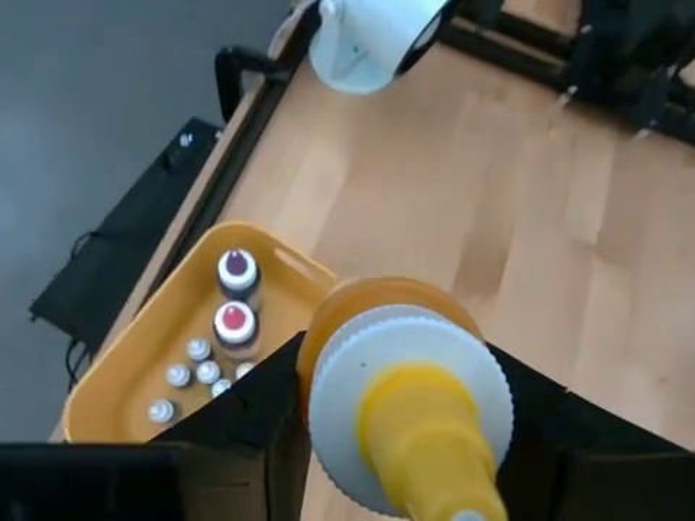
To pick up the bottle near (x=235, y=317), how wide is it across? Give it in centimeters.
3.1 centimeters

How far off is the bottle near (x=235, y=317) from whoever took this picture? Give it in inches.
13.1 inches

